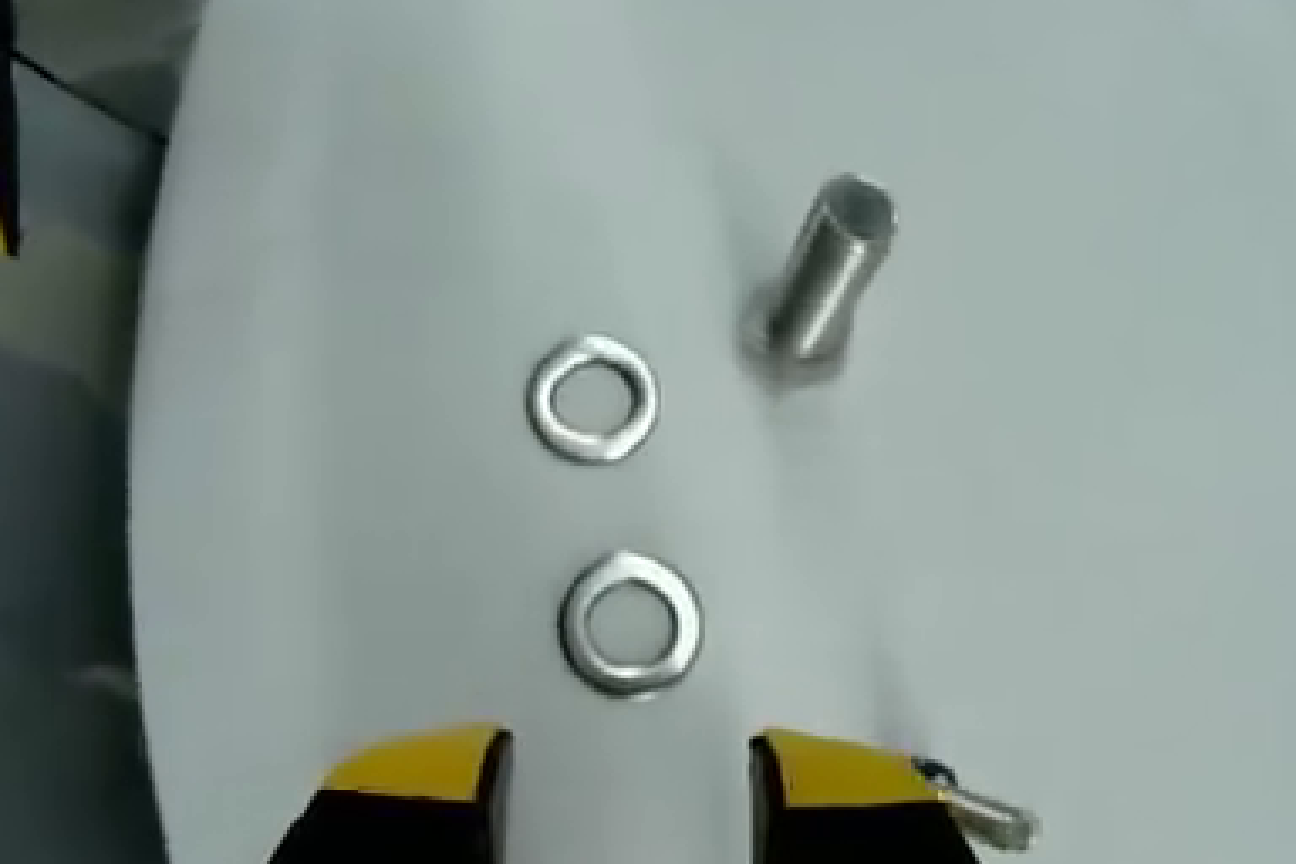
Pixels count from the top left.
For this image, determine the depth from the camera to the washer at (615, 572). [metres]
approximately 0.180 metres

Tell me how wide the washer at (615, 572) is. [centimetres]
approximately 3.5 centimetres

